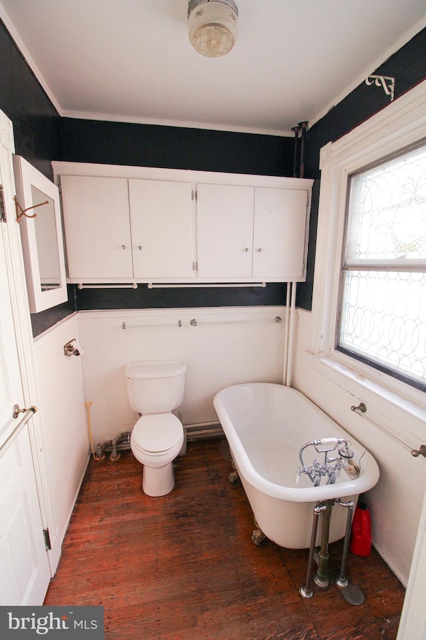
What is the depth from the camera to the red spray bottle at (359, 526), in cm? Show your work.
Edges: (362, 502), (359, 556)
Actual span across the view ≈ 29.0 cm
Apparent span = √((362 - 359)² + (556 - 502)²) = 54 px
Focal length ≈ 280 px
Depth = focal length · actual span / apparent span = 280 · 29.0 / 54 = 150.4 cm
